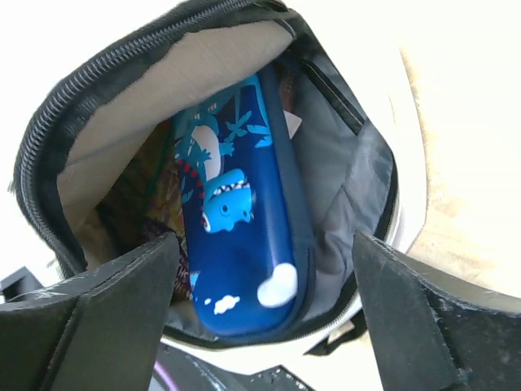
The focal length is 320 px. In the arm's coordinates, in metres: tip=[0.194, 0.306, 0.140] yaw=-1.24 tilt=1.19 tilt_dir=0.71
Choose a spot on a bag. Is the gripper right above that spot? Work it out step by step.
Bag: at (335, 134)
Going straight down, the gripper lands at: (376, 243)
Offset right in the image ≈ -0.023 m
Offset up in the image ≈ 0.087 m
Image right, in the arm's axes = (cos(yaw), sin(yaw)) = (cos(-1.24), sin(-1.24)) = (0.325, -0.946)
Image up, in the arm's axes = (-sin(yaw), cos(yaw)) = (0.946, 0.325)
Move = offset right · image right + offset up · image up = -0.023 · (0.325, -0.946) + 0.087 · (0.946, 0.325) = (0.075, 0.050) m
New position = tip + move = (0.194, 0.306) + (0.075, 0.050) = (0.269, 0.356) m
Length of the move = √(0.075² + 0.050²) = 0.090 m
Lined up (within 0.02 m)? 0.090 ≥ 0.02, so no
